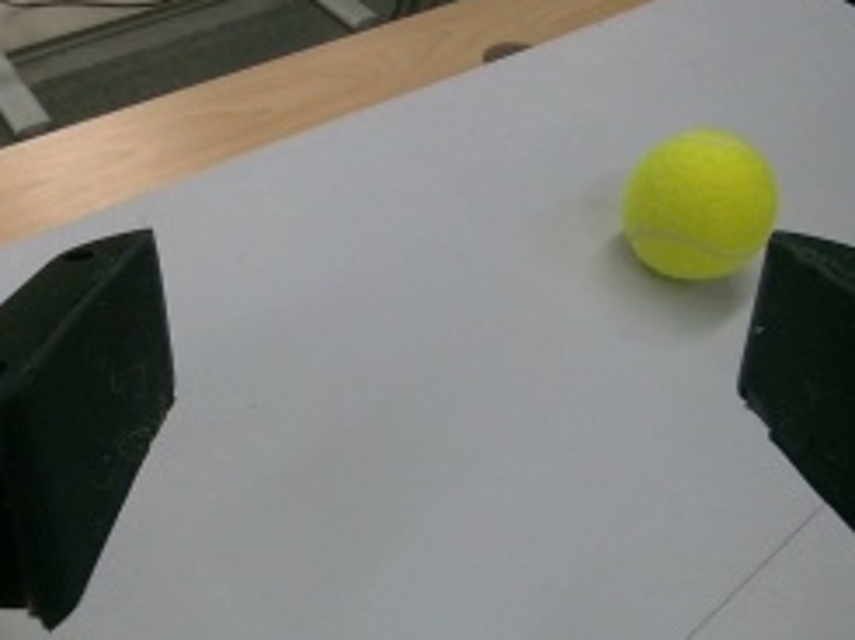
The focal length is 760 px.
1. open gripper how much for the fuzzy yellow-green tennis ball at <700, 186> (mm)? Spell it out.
Sixty-two millimetres.
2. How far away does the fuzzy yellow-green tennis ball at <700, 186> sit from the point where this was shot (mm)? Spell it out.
Three hundred thirteen millimetres.
